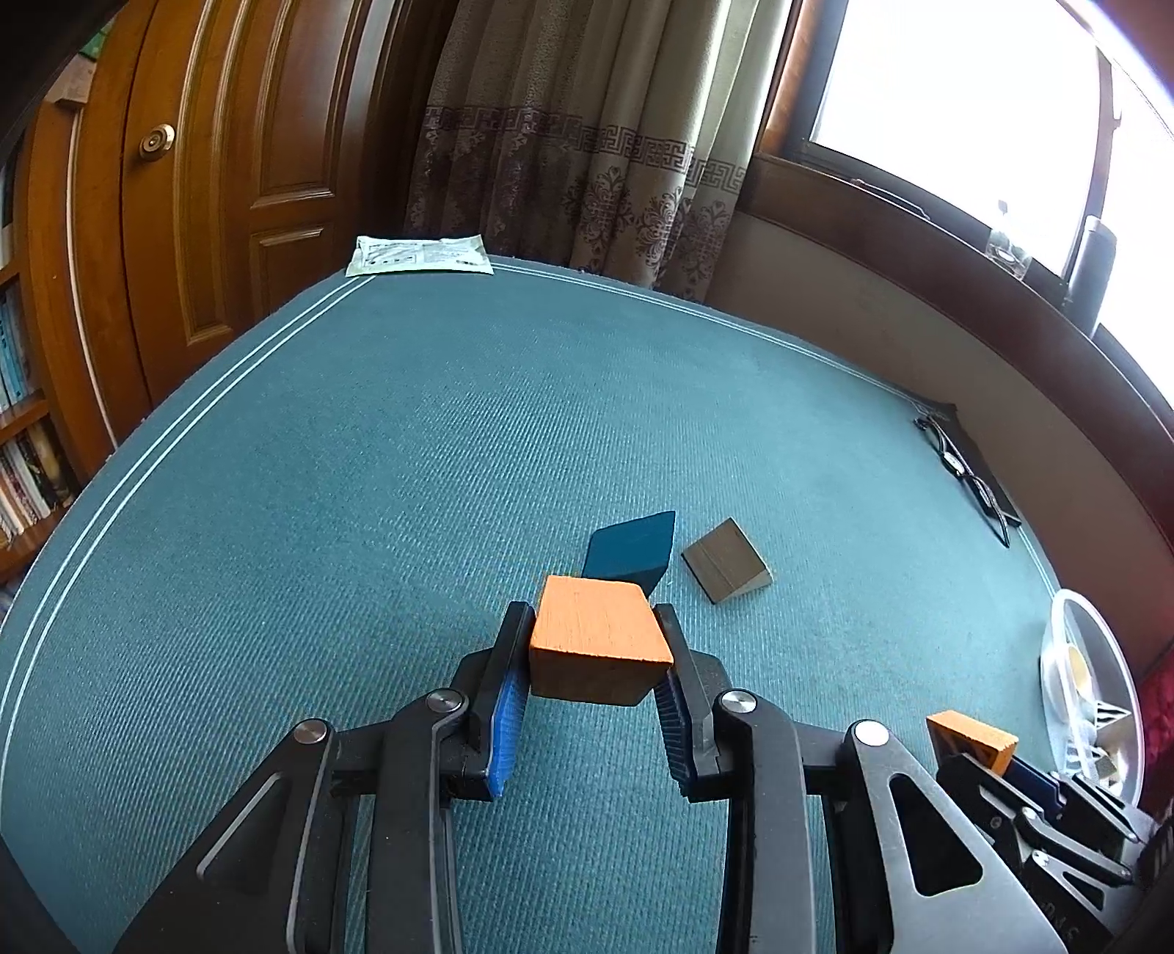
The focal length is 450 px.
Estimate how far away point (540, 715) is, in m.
0.133
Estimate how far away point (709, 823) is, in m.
0.114
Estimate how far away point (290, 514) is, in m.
0.162
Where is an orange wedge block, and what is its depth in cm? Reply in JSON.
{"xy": [598, 638], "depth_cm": 9.8}
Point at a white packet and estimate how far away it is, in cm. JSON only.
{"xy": [420, 255], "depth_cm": 38.6}
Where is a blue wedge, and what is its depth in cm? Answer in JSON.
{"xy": [632, 547], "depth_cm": 17.2}
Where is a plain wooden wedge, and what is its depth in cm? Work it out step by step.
Location: (726, 561)
Edges: (699, 585), (753, 547)
Size in pixels = sqrt((753 - 699)^2 + (585 - 547)^2) = 66 px
Real size ≈ 2.8 cm
Distance from the camera = focal length * real size / size in pixels = 450 * 2.8 / 66 = 19.1 cm
